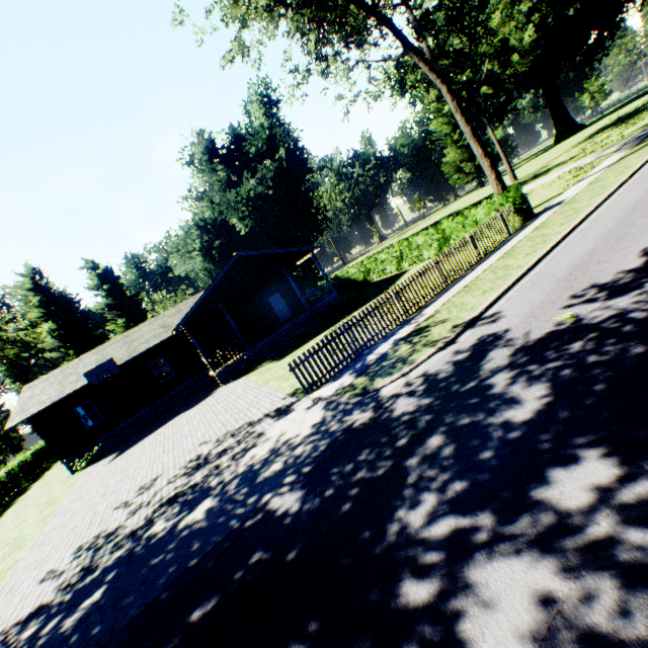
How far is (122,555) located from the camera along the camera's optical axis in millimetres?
7484

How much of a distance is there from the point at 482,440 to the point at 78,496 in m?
17.9

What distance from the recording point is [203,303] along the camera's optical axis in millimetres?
19859

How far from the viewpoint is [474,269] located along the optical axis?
13117mm

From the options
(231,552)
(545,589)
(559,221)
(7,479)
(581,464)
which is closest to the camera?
(545,589)

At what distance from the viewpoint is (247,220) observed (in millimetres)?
35094

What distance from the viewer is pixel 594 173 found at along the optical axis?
17594 millimetres

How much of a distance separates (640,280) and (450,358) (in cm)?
383

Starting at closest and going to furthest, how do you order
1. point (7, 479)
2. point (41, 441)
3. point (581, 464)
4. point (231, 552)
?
point (581, 464), point (231, 552), point (7, 479), point (41, 441)

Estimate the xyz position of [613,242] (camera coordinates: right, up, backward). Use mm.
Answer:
(7674, 2164, -8602)

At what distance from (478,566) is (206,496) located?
258 inches

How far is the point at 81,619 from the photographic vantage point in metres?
5.98

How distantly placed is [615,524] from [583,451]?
3.12 ft

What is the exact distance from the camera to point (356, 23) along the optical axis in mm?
21375

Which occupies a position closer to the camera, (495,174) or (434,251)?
(495,174)

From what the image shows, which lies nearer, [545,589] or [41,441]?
[545,589]

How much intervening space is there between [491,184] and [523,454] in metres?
18.7

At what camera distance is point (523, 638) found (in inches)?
103

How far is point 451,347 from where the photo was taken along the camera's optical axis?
320 inches

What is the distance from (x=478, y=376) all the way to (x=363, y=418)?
2.54 meters

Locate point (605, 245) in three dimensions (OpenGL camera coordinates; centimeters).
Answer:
(755, 210, -867)

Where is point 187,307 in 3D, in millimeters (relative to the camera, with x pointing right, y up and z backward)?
(-11237, 1378, -26734)

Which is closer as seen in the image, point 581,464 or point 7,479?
point 581,464
